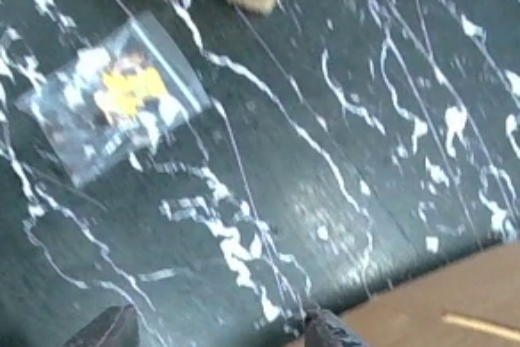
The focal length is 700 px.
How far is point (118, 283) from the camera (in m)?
0.236
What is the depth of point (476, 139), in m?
0.297
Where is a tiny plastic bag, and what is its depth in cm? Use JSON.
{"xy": [127, 89], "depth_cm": 24.0}
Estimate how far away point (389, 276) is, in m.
0.271
